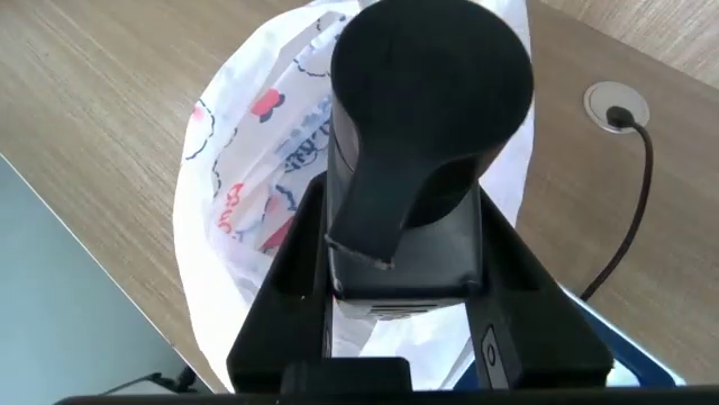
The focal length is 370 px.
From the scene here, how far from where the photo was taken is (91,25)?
39.2cm

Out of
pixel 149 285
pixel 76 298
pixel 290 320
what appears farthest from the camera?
pixel 76 298

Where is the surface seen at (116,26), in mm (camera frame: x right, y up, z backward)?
(-266, 188, -392)

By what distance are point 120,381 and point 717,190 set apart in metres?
1.125

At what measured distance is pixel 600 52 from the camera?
383mm

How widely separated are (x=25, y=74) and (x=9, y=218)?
0.956 m

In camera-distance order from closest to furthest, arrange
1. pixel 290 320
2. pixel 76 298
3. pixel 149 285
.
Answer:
pixel 290 320 → pixel 149 285 → pixel 76 298

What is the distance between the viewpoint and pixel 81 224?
0.299 m

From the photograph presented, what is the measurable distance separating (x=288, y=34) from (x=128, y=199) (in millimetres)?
194

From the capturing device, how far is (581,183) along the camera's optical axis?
33.5 centimetres

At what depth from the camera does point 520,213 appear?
1.049ft

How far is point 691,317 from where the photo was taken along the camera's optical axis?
0.286m

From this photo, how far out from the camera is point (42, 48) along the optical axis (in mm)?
378

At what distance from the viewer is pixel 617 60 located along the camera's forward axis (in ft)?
1.243

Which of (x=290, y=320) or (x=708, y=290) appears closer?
(x=290, y=320)

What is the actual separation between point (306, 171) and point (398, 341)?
0.165 metres

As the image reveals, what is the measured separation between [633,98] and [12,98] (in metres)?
0.615

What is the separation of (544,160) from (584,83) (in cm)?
10.8

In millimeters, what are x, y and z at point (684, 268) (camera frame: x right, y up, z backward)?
(271, -58, -302)

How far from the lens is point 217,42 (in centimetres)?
38.2

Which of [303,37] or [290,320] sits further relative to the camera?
[303,37]

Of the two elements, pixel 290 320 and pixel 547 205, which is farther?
pixel 547 205

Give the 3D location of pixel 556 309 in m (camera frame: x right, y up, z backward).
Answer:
(0.042, -0.024, -0.078)
